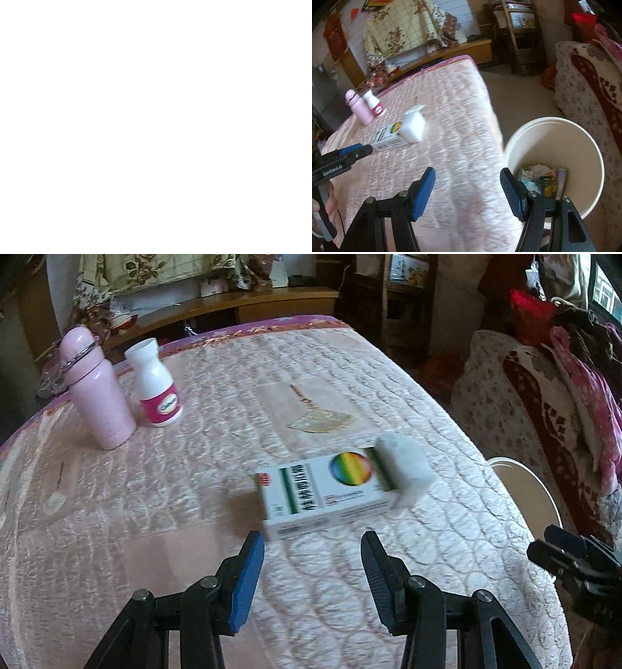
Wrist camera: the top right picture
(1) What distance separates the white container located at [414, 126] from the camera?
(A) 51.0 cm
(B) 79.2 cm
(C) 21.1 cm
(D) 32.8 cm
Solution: C
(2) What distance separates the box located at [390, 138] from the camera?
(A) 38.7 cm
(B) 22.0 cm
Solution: B
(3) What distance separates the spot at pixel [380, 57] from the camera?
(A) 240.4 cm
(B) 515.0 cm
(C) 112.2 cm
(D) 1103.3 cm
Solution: C
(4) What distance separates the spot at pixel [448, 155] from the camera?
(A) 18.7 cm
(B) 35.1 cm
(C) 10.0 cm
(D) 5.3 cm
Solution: A
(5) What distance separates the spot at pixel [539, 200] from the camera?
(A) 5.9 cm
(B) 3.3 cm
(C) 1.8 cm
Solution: A
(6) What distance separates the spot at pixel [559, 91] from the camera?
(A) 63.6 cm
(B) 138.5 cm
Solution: A
